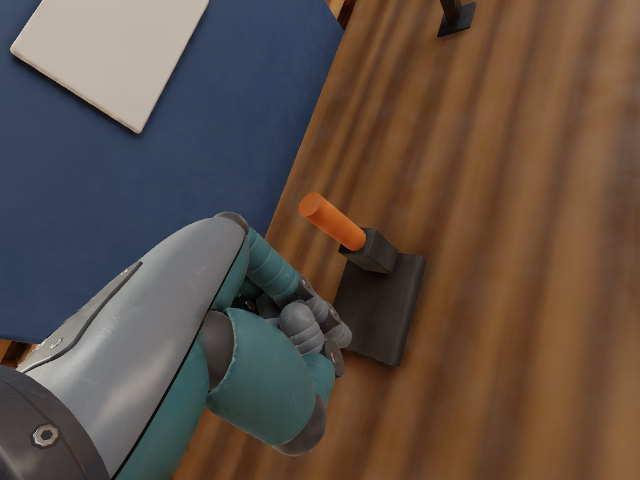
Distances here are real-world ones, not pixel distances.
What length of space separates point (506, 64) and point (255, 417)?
0.407 metres

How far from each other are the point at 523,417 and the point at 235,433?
282 mm

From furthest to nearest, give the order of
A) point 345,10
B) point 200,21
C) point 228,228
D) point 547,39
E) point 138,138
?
point 345,10, point 200,21, point 138,138, point 547,39, point 228,228

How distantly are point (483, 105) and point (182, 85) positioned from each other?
43.1cm

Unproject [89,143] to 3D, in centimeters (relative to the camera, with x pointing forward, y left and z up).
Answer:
(44.3, 29.8, 12.5)

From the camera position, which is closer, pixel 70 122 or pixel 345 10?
pixel 70 122

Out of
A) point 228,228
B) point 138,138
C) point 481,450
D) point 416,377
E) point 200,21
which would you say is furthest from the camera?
point 200,21

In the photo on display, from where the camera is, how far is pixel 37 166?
40.6cm

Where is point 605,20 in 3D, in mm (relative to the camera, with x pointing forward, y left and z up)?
(313, -261, 200)

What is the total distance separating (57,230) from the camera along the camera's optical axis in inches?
16.77

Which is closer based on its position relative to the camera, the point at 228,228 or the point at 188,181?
the point at 228,228

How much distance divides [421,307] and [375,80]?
321 mm

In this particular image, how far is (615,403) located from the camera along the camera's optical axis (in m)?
0.213

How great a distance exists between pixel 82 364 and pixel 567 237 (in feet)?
1.011

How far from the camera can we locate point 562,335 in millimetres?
241

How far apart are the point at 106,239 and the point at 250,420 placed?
18.18 inches

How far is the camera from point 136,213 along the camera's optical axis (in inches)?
19.47

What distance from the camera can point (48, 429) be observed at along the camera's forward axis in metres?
0.054

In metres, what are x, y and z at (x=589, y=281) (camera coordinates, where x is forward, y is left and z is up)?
(0.244, -0.192, -0.030)

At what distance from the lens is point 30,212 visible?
0.405 meters

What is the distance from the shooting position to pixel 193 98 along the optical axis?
21.40 inches

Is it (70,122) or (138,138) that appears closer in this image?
(70,122)

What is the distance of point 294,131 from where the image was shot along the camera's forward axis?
717mm
